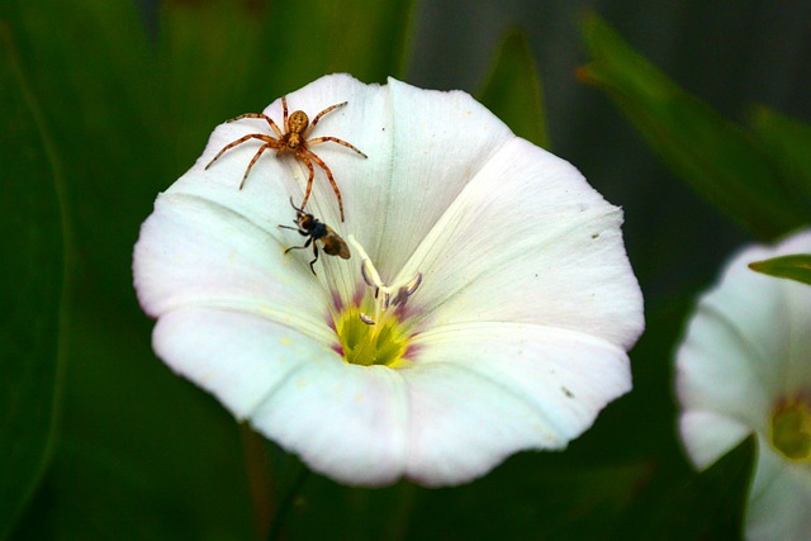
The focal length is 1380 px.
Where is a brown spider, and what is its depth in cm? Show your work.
Position in the image: (292, 145)
Edge pixels: (228, 120), (366, 156)
Size in the image = √((366 − 228)² + (156 − 120)²) = 143 px
Actual size ≈ 1.0 cm
Depth = focal length × actual size ÷ size in the image = 1380 × 1.0 ÷ 143 = 9.7 cm
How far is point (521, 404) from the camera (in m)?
0.087
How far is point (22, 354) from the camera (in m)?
0.104
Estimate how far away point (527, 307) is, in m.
0.095
